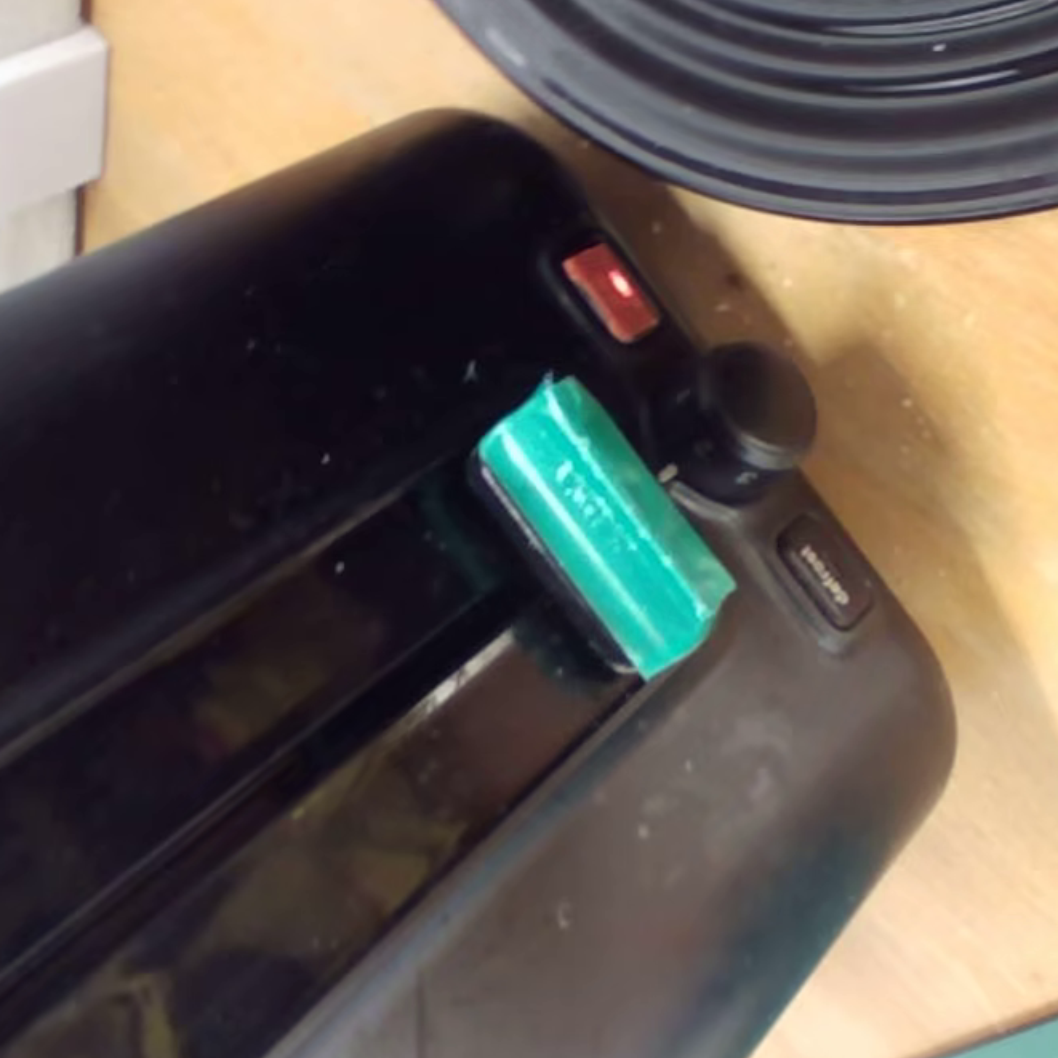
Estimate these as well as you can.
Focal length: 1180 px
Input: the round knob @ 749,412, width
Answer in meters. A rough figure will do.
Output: 0.03
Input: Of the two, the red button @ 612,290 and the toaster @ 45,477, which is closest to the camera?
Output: toaster
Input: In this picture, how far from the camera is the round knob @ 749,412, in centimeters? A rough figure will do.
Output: 28
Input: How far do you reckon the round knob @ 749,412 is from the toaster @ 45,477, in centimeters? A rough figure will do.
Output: 15
